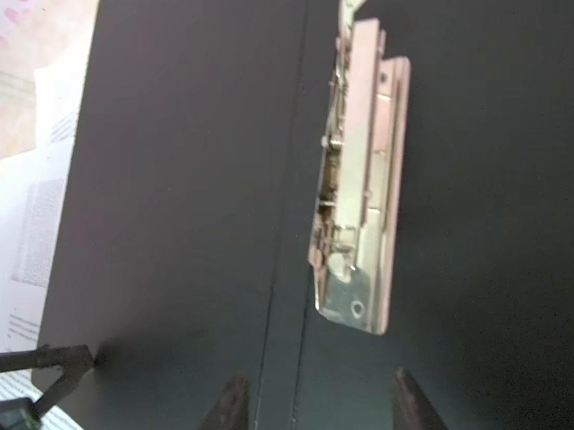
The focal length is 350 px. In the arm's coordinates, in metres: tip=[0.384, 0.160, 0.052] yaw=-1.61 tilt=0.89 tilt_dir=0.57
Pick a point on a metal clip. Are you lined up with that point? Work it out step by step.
Metal clip: at (352, 242)
Going straight down, the gripper lands at: (375, 363)
Error right in the image ≈ -0.007 m
Error up in the image ≈ 0.041 m
Image right, in the arm's axes = (cos(yaw), sin(yaw)) = (cos(-1.61), sin(-1.61)) = (-0.039, -0.999)
Image up, in the arm's axes = (-sin(yaw), cos(yaw)) = (0.999, -0.039)
Move = error right · image right + error up · image up = -0.007 · (-0.039, -0.999) + 0.041 · (0.999, -0.039) = (0.041, 0.005) m
Goal = tip + move = (0.384, 0.160) + (0.041, 0.005) = (0.425, 0.165) m
Distance to move = √(0.041² + 0.005²) = 0.041 m
Lined up (within 0.02 m)? 0.041 ≥ 0.02, so no
